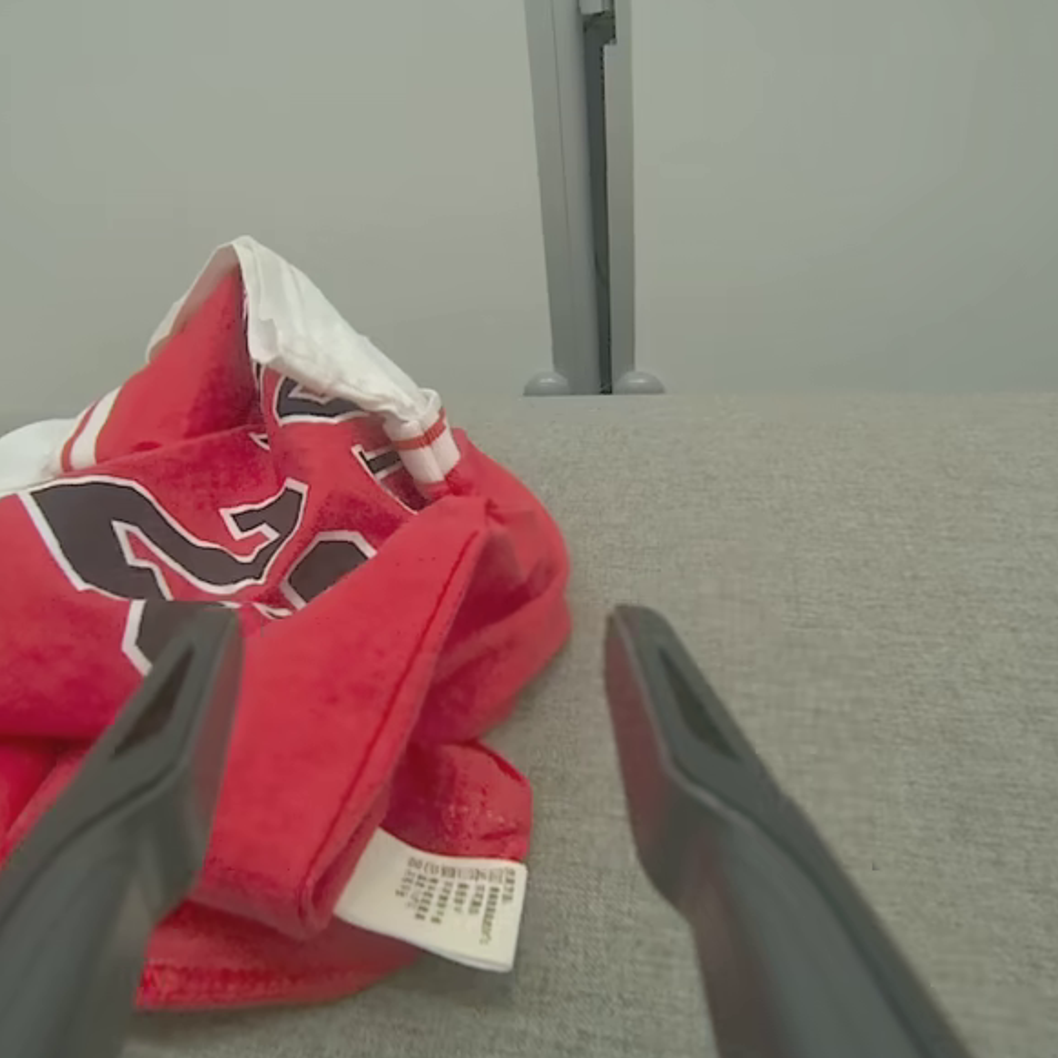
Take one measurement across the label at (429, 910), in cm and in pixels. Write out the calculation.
Real span ≈ 1.6 cm
Opposite edges: (421, 947), (442, 856)
Apparent span = √((442 − 421)² + (947 − 856)²) = 93 px
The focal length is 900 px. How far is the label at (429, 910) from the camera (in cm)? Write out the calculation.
Distance from the camera = focal length × real span ÷ apparent span = 900 × 1.6 ÷ 93 = 15.5 cm
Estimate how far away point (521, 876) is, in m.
0.166
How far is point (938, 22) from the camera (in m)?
0.525
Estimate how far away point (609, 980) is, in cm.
16.0
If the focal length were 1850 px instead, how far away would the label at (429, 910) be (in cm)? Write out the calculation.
Distance from the camera = focal length × real span ÷ apparent span = 1850 × 1.6 ÷ 93 = 31.8 cm
